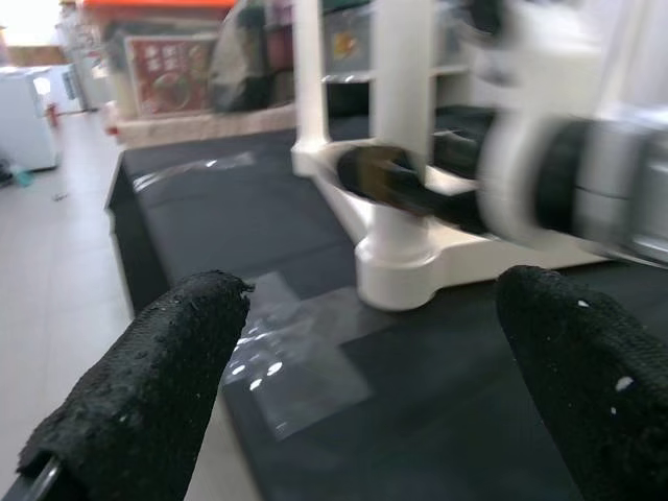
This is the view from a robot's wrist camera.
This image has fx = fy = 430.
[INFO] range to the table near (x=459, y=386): 22.2 cm.
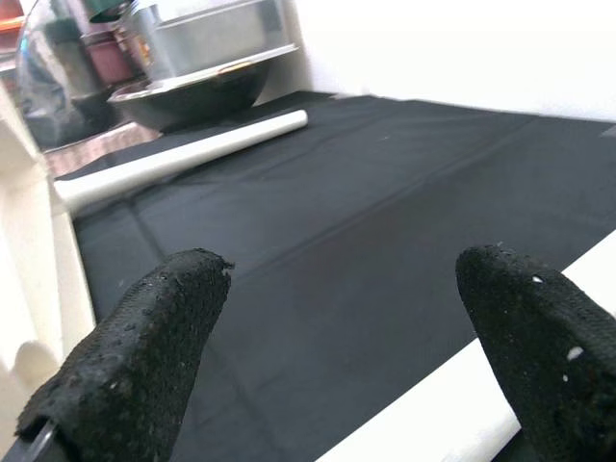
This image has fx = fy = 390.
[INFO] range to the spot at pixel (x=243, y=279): 34.4 cm.
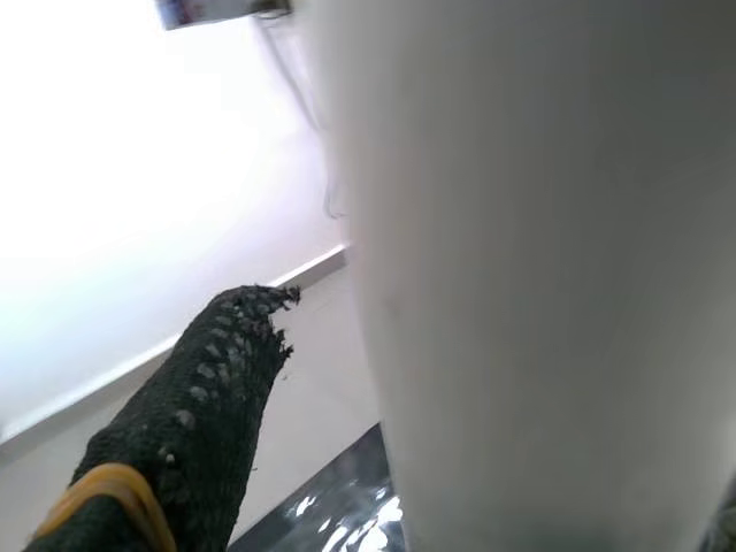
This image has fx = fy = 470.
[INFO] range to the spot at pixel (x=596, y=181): 6.6 cm.
